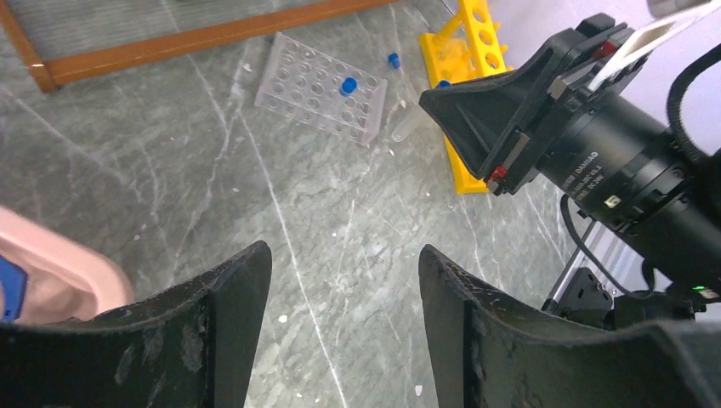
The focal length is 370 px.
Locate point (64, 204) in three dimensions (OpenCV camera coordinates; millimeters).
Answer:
(-242, -2, 297)

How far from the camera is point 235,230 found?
34.7 cm

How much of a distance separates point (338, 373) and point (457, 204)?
245 mm

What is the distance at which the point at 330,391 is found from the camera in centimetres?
34.1

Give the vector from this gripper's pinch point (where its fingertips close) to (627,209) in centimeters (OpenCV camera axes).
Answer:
(14.2, -1.6, 3.4)

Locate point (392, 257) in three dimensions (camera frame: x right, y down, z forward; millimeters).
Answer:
(36, 56, 406)

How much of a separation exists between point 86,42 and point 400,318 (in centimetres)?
40.5

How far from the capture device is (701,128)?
1.622 feet

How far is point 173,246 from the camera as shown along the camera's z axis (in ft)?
1.05

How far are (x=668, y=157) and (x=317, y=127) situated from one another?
1.035 feet

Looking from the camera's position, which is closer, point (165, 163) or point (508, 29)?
point (165, 163)

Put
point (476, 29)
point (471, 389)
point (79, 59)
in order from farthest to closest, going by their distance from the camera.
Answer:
point (476, 29) > point (79, 59) > point (471, 389)

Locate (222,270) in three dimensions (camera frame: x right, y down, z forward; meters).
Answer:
(-0.040, 0.019, 0.107)

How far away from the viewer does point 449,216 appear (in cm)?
45.4

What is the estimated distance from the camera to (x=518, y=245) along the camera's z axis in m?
0.49

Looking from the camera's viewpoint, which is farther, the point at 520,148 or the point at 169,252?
the point at 169,252

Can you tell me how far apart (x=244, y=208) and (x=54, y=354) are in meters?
0.32

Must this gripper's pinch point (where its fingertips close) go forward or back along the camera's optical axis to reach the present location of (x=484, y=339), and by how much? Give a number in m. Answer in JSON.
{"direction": "back", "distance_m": 0.077}

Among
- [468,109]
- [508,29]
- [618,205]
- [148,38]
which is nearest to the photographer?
[618,205]

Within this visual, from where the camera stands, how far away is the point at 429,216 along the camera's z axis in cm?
44.2

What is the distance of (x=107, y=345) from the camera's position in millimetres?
51

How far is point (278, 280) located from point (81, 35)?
0.29 m

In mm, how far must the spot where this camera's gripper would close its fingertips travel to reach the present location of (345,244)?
240

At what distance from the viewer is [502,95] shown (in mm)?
221

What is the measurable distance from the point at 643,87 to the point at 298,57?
0.47 meters

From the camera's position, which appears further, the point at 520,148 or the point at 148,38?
the point at 148,38

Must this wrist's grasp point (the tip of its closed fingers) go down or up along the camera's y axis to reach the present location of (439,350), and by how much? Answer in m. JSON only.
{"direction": "down", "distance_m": 0.026}
